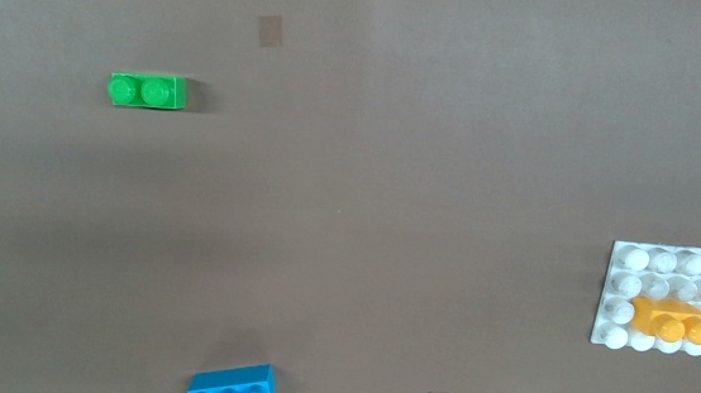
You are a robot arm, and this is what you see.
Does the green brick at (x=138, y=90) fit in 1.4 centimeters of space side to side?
no

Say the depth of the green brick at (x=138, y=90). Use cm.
approx. 48.1 centimeters

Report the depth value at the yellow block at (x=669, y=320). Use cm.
approx. 51.8 centimeters

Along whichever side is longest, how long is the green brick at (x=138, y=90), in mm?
approx. 74 millimeters

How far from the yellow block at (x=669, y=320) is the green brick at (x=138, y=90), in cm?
approx. 60.1 centimeters

